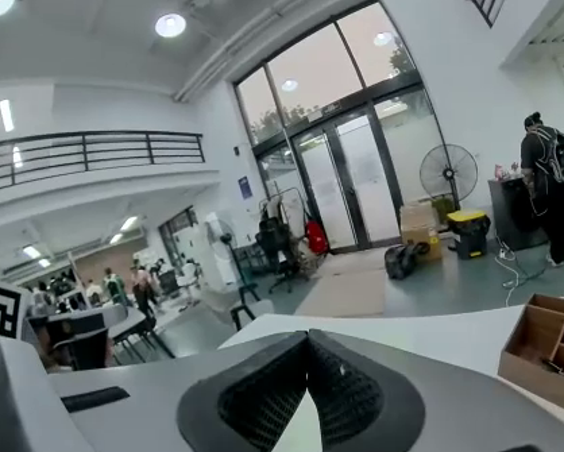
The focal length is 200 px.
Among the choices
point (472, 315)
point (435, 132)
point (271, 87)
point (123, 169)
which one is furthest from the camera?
point (271, 87)

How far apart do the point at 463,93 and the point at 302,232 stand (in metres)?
3.346

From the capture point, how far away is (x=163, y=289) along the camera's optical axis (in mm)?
4701

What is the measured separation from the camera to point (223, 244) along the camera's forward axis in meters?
4.398

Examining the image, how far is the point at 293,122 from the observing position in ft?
12.002

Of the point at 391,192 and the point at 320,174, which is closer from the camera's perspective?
the point at 391,192

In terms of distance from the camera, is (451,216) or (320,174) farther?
(320,174)

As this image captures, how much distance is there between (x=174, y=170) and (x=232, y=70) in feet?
7.866

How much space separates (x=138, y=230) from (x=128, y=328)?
16.840ft

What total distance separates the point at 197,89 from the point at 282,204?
3468 millimetres

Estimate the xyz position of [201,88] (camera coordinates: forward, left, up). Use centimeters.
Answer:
(410.8, 191.0, 314.0)

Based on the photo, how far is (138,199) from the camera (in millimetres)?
3831

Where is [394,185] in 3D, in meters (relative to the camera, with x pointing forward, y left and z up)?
(2.960, -1.811, 0.674)

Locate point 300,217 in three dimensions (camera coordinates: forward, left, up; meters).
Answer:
(3.598, -0.322, 0.145)

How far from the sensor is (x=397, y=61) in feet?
7.919

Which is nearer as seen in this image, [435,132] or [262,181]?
[435,132]

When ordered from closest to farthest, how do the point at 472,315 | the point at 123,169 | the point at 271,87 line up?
the point at 472,315
the point at 123,169
the point at 271,87

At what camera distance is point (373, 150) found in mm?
3029

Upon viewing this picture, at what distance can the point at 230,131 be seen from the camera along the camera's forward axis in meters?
4.169

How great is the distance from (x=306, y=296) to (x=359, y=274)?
800 mm

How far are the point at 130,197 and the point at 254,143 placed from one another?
2684 millimetres

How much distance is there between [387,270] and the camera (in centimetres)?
227.5

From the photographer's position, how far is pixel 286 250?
2954 mm
